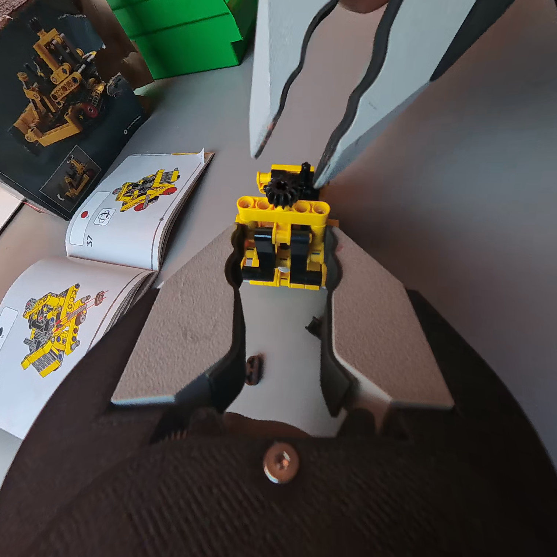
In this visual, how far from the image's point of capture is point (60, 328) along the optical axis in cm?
20.1

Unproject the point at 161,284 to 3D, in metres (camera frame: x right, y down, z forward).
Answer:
(-0.085, 0.003, 0.216)

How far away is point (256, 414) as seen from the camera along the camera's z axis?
0.161 metres

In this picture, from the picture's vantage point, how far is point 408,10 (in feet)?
0.325

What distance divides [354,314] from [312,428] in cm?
9.1

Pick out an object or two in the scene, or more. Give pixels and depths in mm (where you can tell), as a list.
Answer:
- black gear (280,189): 118 mm
- yellow Lego model (281,246)
- open instruction booklet (115,246): 233 mm

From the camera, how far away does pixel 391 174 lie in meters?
0.195

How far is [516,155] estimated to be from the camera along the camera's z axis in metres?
0.174

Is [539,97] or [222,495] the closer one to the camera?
[222,495]

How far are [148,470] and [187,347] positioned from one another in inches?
1.11

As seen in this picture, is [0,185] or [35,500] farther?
[0,185]

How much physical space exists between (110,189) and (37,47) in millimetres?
110

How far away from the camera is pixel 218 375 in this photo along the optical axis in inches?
2.79

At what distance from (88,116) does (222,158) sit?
0.432ft

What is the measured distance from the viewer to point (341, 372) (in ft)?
0.234

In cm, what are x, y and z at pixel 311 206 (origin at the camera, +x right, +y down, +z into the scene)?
(1.4, -3.1, 12.4)

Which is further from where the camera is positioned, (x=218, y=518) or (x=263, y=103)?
(x=263, y=103)

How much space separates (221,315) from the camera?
0.085 m
